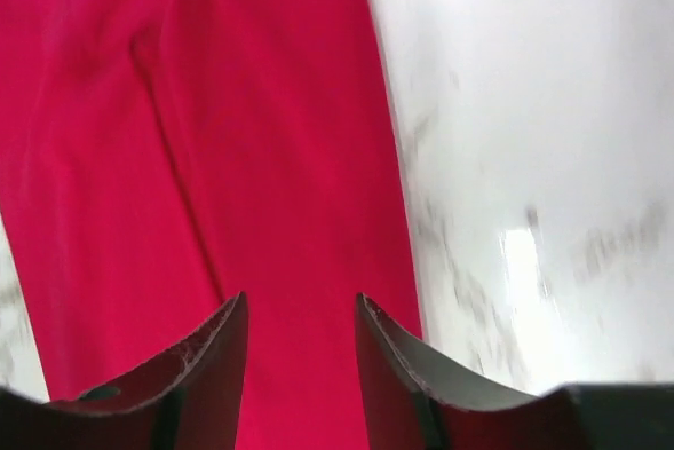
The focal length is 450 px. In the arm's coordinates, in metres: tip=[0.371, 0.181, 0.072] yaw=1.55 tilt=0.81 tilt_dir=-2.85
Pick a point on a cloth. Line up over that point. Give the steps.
Cloth: at (187, 124)
Where the gripper would land: (336, 280)
Offset right in the image ≈ -0.069 m
Offset up in the image ≈ 0.071 m
Image right, in the arm's axes = (cos(yaw), sin(yaw)) = (cos(1.55), sin(1.55)) = (0.021, 1.000)
Image up, in the arm's axes = (-sin(yaw), cos(yaw)) = (-1.000, 0.021)
Move = offset right × image right + offset up × image up = -0.069 × (0.021, 1.000) + 0.071 × (-1.000, 0.021) = (-0.072, -0.068) m
Target = tip + move = (0.371, 0.181) + (-0.072, -0.068) = (0.299, 0.113) m
Distance to move = √((-0.072)² + (-0.068)²) = 0.099 m
Lined up before the move (within 0.02 m)? 0.099 ≥ 0.02, so no
